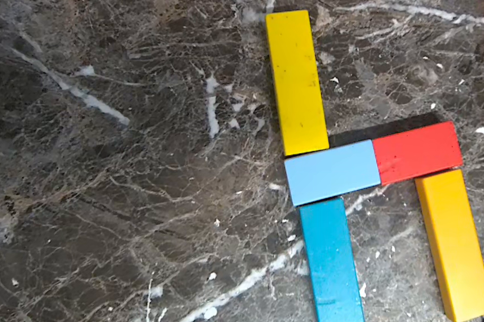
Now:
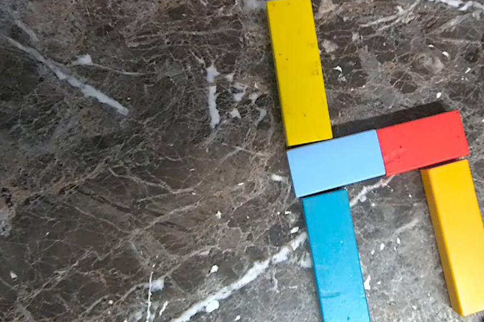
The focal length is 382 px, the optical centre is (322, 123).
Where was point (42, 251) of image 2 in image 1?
[43, 258]
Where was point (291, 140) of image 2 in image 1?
[288, 150]
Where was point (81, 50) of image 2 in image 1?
[84, 61]
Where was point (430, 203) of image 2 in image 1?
[424, 212]
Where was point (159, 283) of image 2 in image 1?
[158, 290]
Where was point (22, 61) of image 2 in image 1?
[26, 71]
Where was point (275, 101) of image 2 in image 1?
[273, 112]
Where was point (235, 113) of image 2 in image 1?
[234, 123]
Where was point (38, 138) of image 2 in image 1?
[41, 147]
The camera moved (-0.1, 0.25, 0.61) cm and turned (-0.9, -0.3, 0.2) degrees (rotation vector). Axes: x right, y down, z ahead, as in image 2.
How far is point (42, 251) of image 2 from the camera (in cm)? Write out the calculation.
In image 1: (43, 258)
Lens distortion: small, but non-square pixels can throw off triangulation
Depth: about 22.7 cm
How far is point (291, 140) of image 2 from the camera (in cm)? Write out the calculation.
In image 1: (288, 150)
Lens distortion: small
Corrected for the turn = (288, 150) rotated by (0.9, 0.3, -0.2) degrees = (290, 144)
Shift in y = 144 - 140 = 4 px, too small to triangulate
Depth: about 24.1 cm
